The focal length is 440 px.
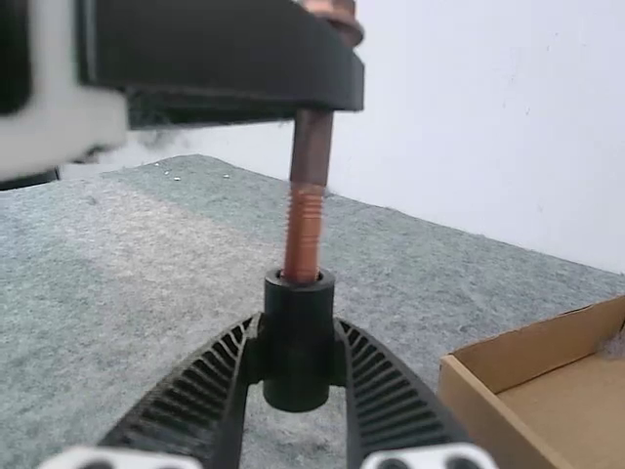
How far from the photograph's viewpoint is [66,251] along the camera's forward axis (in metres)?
0.419

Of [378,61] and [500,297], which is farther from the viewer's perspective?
[378,61]

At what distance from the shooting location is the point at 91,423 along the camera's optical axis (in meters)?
0.231

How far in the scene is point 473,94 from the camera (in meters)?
0.454

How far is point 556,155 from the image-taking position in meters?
0.421

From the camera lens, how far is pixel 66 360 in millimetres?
277

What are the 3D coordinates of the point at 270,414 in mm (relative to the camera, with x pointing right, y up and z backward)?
(-28, -98, -242)

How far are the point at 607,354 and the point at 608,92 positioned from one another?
22.4 centimetres

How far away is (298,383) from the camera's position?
0.115m

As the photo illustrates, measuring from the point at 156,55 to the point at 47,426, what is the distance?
0.240 m

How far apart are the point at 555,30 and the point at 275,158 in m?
0.398

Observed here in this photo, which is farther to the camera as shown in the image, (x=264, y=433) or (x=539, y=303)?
(x=539, y=303)

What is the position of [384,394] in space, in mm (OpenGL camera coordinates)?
(13, -34, -93)

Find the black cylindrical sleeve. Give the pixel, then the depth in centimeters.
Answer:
(298, 327), 11.1 centimeters

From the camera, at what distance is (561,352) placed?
286 millimetres

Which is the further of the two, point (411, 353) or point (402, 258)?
point (402, 258)

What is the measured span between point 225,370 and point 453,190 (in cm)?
44.0

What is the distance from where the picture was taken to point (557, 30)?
39.1cm
